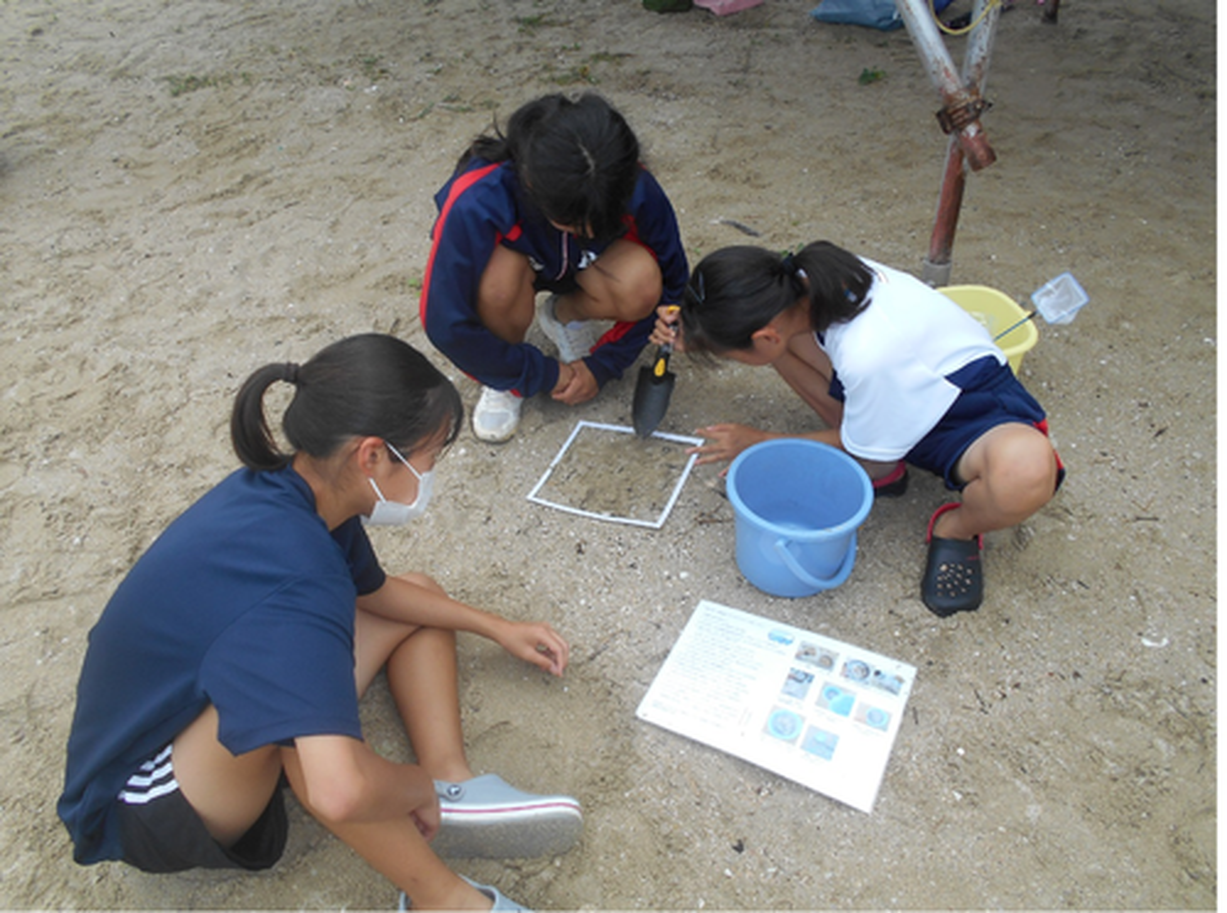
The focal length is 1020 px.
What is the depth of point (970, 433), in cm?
179.7
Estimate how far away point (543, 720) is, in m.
1.724
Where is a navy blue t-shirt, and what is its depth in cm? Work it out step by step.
Pixel: (217, 641)
Edge pixels: (60, 813), (354, 519)
Span in pixels = √((354 - 60)² + (813 - 519)²) = 416 px
Actual span ≈ 53.1 cm
Distance from the camera = focal length × actual span / span in pixels = 1020 × 53.1 / 416 = 130.2 cm
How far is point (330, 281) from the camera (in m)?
2.812
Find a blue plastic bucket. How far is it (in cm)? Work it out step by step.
Pixel: (796, 514)
Edge pixels: (793, 597), (798, 440)
Span in pixels = √((798 - 793)² + (597 - 440)²) = 157 px
Actual span ≈ 28.8 cm
Distance from the camera = focal length × actual span / span in pixels = 1020 × 28.8 / 157 = 187.1 cm
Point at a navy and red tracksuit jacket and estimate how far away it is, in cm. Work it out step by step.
Pixel: (553, 261)
Edge pixels: (423, 281), (685, 263)
Span in pixels = √((685 - 423)² + (281 - 263)²) = 263 px
Actual span ≈ 52.7 cm
Distance from the camera = focal length × actual span / span in pixels = 1020 × 52.7 / 263 = 204.4 cm
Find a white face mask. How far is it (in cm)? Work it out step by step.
Pixel: (396, 506)
Edge pixels: (376, 523), (433, 469)
Span in pixels = √((433 - 376)² + (523 - 469)²) = 79 px
Actual span ≈ 11.6 cm
Distance from the camera = focal length × actual span / span in pixels = 1020 × 11.6 / 79 = 149.8 cm
